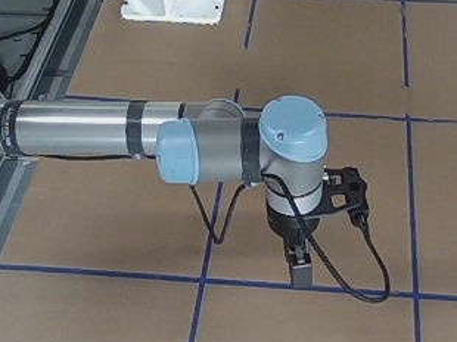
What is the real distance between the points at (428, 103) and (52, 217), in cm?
84.7
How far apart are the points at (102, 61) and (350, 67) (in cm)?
60.8
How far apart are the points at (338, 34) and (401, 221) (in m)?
0.53
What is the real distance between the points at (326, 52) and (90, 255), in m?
0.71
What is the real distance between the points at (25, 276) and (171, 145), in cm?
62.3
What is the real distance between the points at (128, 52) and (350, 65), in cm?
55.0
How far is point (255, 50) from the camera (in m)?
1.36
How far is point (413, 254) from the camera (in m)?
1.05
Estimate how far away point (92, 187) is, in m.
1.14
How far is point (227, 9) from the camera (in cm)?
144.1
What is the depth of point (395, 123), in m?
1.23
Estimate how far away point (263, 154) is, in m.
0.61
